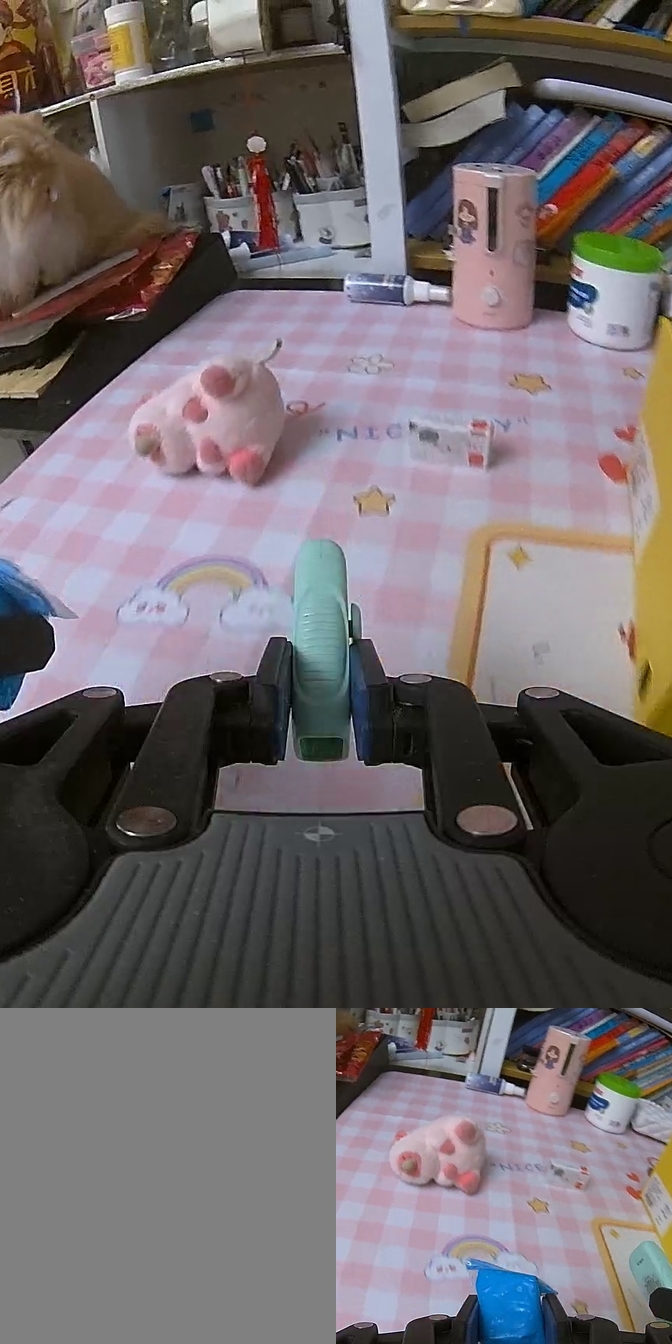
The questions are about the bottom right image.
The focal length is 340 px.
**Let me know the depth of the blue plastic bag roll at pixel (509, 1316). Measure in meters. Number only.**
0.124

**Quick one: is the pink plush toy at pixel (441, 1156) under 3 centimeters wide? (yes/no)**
No

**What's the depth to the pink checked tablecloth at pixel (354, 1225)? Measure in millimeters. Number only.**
309

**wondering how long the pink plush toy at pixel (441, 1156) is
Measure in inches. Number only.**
4.0

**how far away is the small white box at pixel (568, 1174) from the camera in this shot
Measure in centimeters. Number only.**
43.9

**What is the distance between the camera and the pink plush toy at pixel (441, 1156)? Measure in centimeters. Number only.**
35.6

